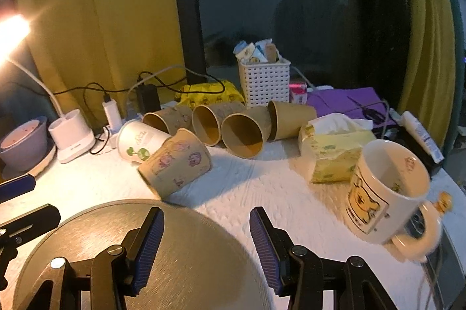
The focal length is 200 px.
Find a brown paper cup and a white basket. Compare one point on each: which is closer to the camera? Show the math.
Brown paper cup: at (182, 160), depth ≈ 25.2 cm
White basket: at (263, 82), depth ≈ 37.8 cm
Depths: 25.2 < 37.8
Closer to the camera: brown paper cup
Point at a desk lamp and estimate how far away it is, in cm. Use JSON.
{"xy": [74, 139], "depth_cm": 40.0}
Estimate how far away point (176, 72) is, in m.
0.43
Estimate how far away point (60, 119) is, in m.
0.39
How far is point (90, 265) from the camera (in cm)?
6.9
